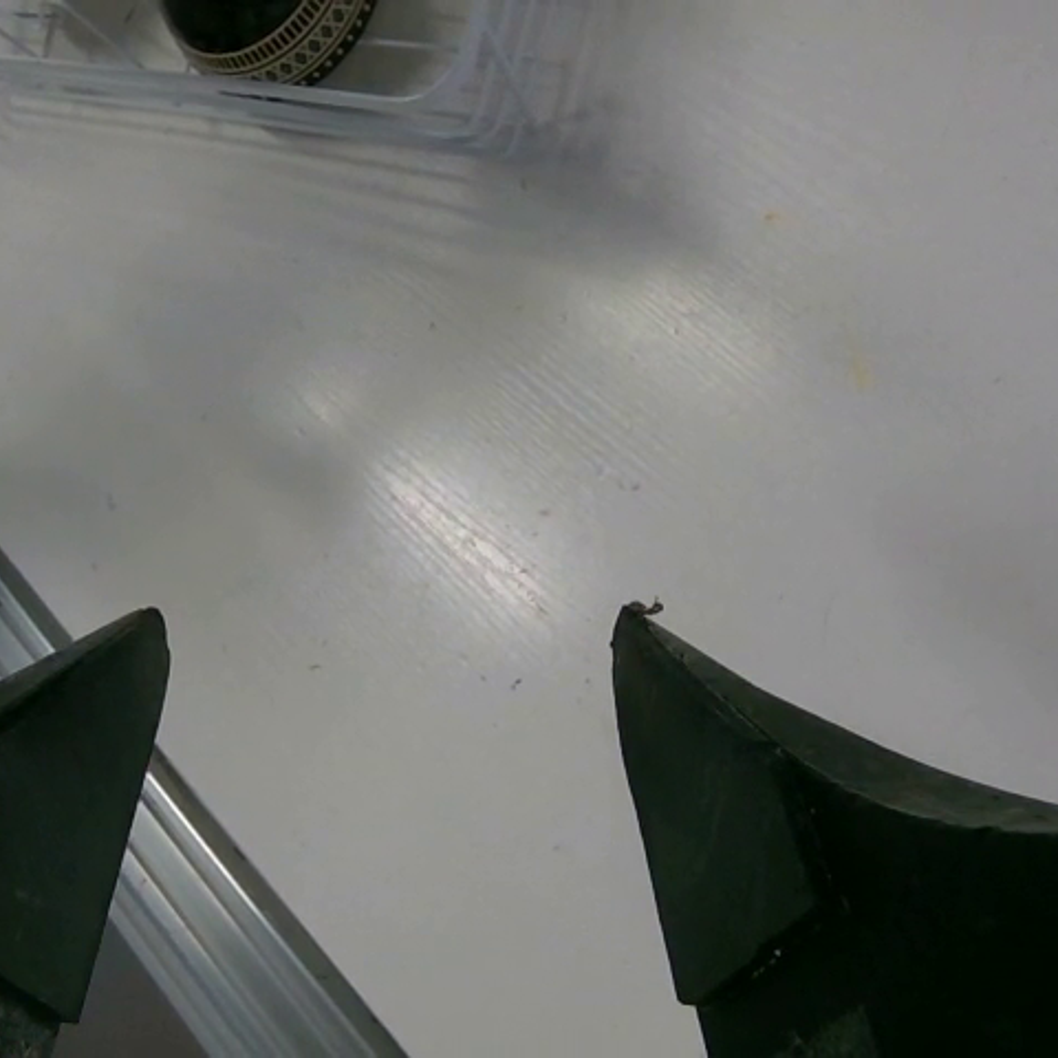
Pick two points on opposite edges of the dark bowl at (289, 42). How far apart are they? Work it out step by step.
Real span ~ 8.4 cm
Edge pixels: (177, 41), (355, 41)
Span in pixels = 355 - 177 = 178 px
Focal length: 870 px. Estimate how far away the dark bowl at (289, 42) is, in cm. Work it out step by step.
Depth = focal length * real span / span in pixels = 870 * 8.4 / 178 = 41.1 cm
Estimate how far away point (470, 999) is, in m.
0.41
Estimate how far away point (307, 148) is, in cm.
44.4
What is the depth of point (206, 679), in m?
0.48
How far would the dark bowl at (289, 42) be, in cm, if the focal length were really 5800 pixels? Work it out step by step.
Depth = focal length * real span / span in pixels = 5800 * 8.4 / 178 = 273.7 cm
